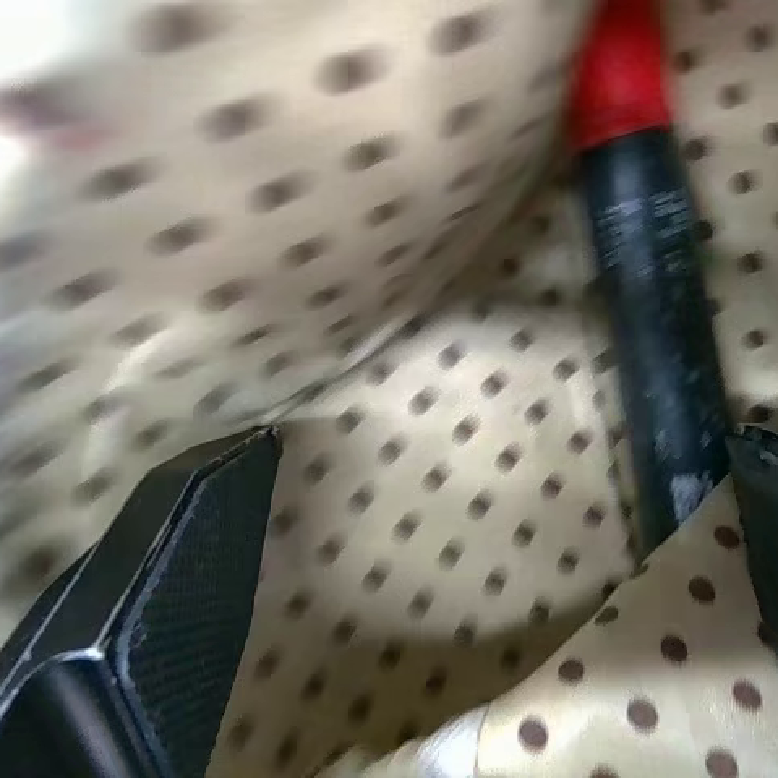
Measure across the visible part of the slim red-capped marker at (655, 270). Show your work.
Physical span ≈ 1.5 cm
Opposite edges: (599, 280), (701, 262)
Span in the image = √((701 - 599)² + (280 - 262)²) = 104 px
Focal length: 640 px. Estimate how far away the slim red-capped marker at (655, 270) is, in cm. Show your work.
Depth = focal length · physical span / span in the image = 640 · 1.5 / 104 = 9.2 cm
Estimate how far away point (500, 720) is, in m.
0.083
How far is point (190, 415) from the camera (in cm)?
9.1
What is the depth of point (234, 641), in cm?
8.0
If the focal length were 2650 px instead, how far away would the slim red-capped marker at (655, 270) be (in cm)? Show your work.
Depth = focal length · physical span / span in the image = 2650 · 1.5 / 104 = 38.2 cm
